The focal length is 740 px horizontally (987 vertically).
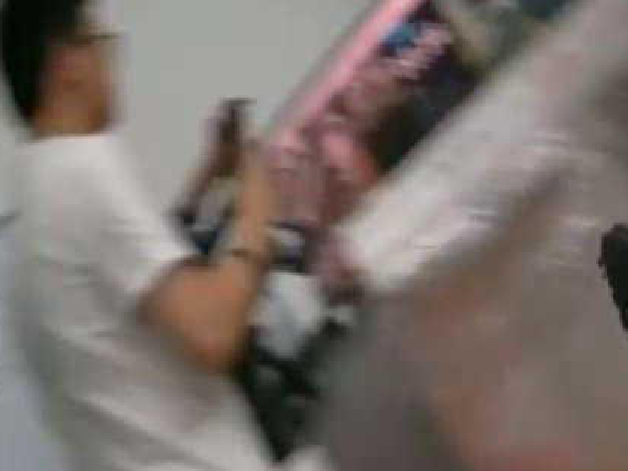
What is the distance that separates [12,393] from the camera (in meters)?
2.387

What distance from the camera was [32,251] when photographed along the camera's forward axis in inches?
42.43

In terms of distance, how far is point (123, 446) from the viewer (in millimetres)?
1075

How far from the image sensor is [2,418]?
7.780 ft

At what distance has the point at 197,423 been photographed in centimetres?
110.4

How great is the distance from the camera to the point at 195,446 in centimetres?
109.2
